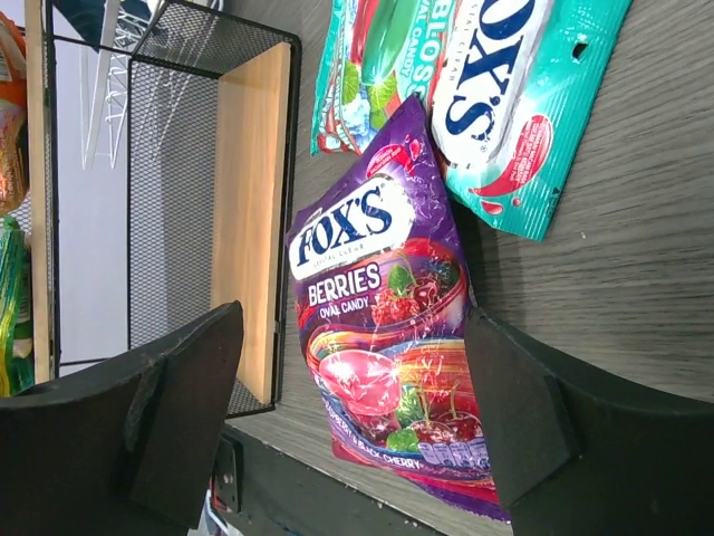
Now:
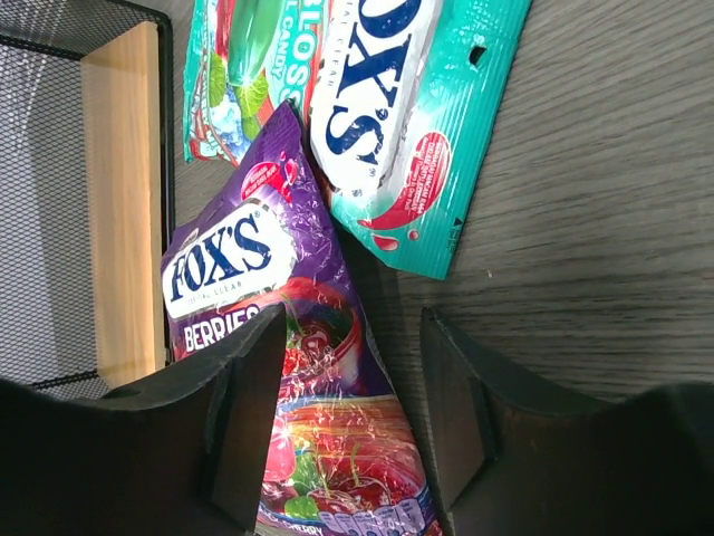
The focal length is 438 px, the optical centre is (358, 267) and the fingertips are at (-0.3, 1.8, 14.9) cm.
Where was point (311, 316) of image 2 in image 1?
[424, 269]
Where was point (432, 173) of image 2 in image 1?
[535, 149]
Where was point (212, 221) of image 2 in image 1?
[338, 197]
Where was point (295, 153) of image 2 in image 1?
[419, 135]
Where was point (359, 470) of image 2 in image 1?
[457, 406]
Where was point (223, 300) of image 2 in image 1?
[346, 260]
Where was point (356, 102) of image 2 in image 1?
[473, 91]
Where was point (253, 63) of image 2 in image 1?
[385, 66]
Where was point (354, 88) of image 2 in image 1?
[472, 81]
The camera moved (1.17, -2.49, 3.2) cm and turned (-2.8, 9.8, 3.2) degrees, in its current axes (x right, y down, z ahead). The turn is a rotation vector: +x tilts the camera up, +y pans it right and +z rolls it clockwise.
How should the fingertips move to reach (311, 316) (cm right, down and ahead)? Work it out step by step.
In image 1: (424, 269)
Lens distortion: small
With the camera's turn undone = (424, 269) rotated by (2.8, -9.8, -3.2) degrees = (348, 246)
Disparity in y = 246 - 316 = -70 px
Pixels from centre = 246 - 267 = -21 px
Depth = (focal length × move down - pixels from centre × move ahead) / disparity = (438 × (-2.49) - (-21) × 3.2) / (-70) = (-1090.62 - (-67.2)) / (-70) = -1023.42 / (-70) = 14.6 cm
Right of the camera = (x - centre x) × depth / focal length = (311 - 358) × 14.6 / 438 = -1.6 cm
Down from the camera = (y - centre y) × depth / focal length = (316 - 267) × 14.6 / 438 = 1.6 cm
Offset = (right, down, depth) - fingertips = (-1.6, 1.6, 14.6) - (-0.3, 1.8, 14.9) = (-1.3, -0.2, -0.3) cm
Between the fingers? yes
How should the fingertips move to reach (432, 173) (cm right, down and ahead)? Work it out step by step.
In image 1: (535, 149)
Lens distortion: small
With the camera's turn undone = (535, 149) rotated by (2.8, -9.8, -3.2) degrees = (448, 125)
Disparity in y = 125 - 173 = -48 px
Pixels from centre = 125 - 267 = -142 px
Depth = (focal length × move down - pixels from centre × move ahead) / disparity = (438 × (-2.49) - (-142) × 3.2) / (-48) = (-1090.62 - (-454.4)) / (-48) = -636.22 / (-48) = 13.3 cm
Right of the camera = (x - centre x) × depth / focal length = (432 - 358) × 13.3 / 438 = 2.2 cm
Down from the camera = (y - centre y) × depth / focal length = (173 - 267) × 13.3 / 438 = -2.9 cm
Offset = (right, down, depth) - fingertips = (2.2, -2.9, 13.3) - (-0.3, 1.8, 14.9) = (2.5, -4.7, -1.6) cm
Between the fingers? no
